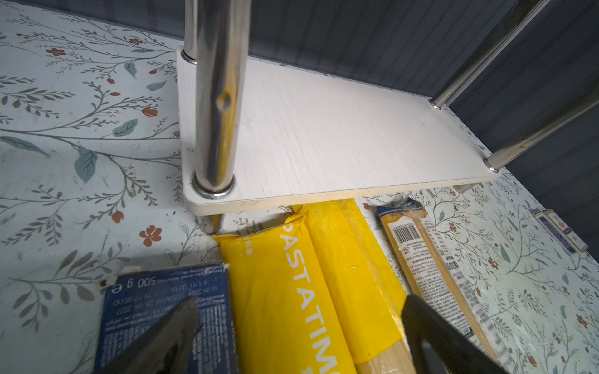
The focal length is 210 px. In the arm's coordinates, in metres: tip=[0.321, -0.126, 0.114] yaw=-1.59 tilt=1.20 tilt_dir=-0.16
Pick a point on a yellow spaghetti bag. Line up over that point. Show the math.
Yellow spaghetti bag: pixel (288, 329)
Where the gripper would land: (263, 330)
Error right in the image ≈ 0.017 m
Error up in the image ≈ 0.001 m
Image right, in the arm's axes = (cos(yaw), sin(yaw)) = (cos(-1.59), sin(-1.59)) = (-0.019, -1.000)
Image up, in the arm's axes = (-sin(yaw), cos(yaw)) = (1.000, -0.019)
Move = error right × image right + error up × image up = 0.017 × (-0.019, -1.000) + 0.001 × (1.000, -0.019) = (0.001, -0.017) m
New position = tip + move = (0.321, -0.126) + (0.001, -0.017) = (0.322, -0.143) m
Distance to move = √(0.001² + (-0.017)²) = 0.017 m
Lined up to begin with (within 0.02 m)? 0.017 < 0.02, so yes
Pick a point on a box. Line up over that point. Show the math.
Box: pixel (144, 294)
Where the gripper would land: (263, 330)
Error right in the image ≈ -0.078 m
Error up in the image ≈ 0.012 m
Image right, in the arm's axes = (cos(yaw), sin(yaw)) = (cos(-1.59), sin(-1.59)) = (-0.019, -1.000)
Image up, in the arm's axes = (-sin(yaw), cos(yaw)) = (1.000, -0.019)
Move = error right × image right + error up × image up = -0.078 × (-0.019, -1.000) + 0.012 × (1.000, -0.019) = (0.013, 0.078) m
New position = tip + move = (0.321, -0.126) + (0.013, 0.078) = (0.334, -0.048) m
Distance to move = √(0.013² + 0.078²) = 0.079 m
Lined up to begin with (within 0.02 m)? 0.079 ≥ 0.02, so no
